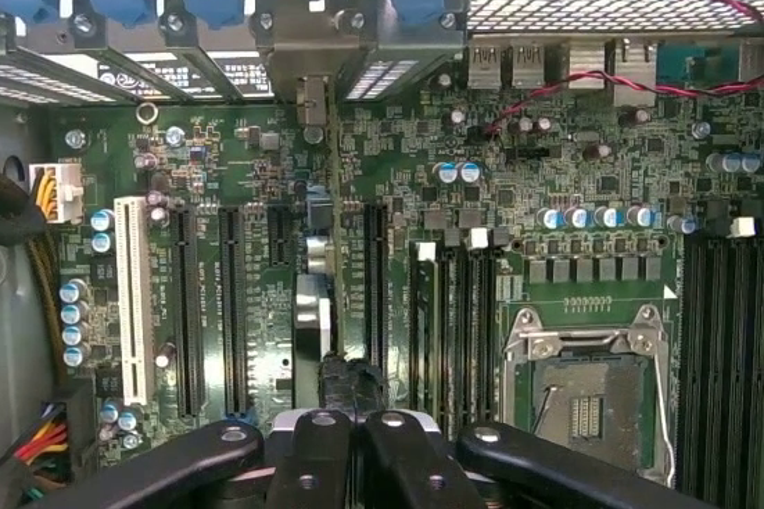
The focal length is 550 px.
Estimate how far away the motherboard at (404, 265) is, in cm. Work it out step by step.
Physical span: about 30.5 cm
Opposite edges: (62, 254), (755, 278)
Apparent span = sqrt((755 - 62)^2 + (278 - 254)^2) = 693 px
Depth = focal length * physical span / apparent span = 550 * 30.5 / 693 = 24.2 cm
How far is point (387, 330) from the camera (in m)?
0.237
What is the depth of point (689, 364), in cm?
24.3
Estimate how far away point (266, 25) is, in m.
0.121
